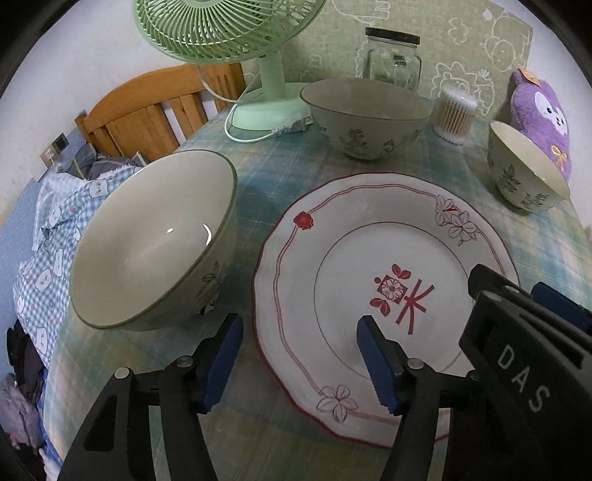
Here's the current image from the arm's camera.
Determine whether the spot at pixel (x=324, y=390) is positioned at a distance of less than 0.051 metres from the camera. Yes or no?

No.

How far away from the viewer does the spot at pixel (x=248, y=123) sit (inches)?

Somewhere near 10.7 inches.

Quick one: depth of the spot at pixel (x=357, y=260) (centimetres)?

15.0 centimetres or so.

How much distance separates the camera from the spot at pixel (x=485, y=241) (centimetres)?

Close to 12.4 centimetres.

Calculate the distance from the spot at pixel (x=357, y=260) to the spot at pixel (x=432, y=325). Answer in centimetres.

Close to 6.7 centimetres.

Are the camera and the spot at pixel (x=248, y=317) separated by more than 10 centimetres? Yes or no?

Yes.

